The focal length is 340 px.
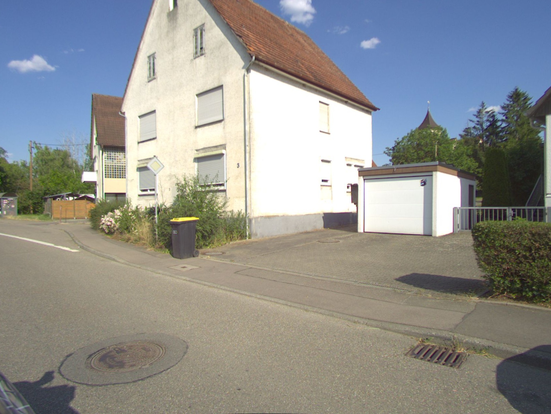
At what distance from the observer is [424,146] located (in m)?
69.1

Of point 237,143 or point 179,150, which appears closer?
point 237,143

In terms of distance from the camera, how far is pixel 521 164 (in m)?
18.9

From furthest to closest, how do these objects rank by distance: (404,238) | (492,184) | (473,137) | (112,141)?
1. (473,137)
2. (112,141)
3. (492,184)
4. (404,238)

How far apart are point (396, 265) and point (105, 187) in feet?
95.5

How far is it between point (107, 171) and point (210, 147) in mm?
20617

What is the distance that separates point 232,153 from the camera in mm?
13397

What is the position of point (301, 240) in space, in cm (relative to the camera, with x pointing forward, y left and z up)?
(1245, -93, -119)

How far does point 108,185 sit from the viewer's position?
30717 millimetres

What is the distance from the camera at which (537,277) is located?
4.55 metres

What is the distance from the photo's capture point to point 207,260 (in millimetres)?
9150

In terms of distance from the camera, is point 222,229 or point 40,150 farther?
point 40,150

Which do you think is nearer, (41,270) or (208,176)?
(41,270)

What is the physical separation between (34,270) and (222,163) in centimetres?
733

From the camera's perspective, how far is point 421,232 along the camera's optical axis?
40.6 ft

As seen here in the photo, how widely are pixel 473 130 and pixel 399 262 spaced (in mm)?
78658

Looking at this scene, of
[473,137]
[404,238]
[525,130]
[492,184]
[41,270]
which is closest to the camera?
[41,270]

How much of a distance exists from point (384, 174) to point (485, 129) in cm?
7118

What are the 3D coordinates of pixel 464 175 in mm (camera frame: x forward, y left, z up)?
(14657, -7949, 1275)

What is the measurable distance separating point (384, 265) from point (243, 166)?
682cm

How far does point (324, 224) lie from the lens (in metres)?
16.4

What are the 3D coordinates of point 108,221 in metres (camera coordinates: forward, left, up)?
(15.02, 7.36, -0.63)

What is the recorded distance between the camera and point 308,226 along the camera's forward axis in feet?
50.4
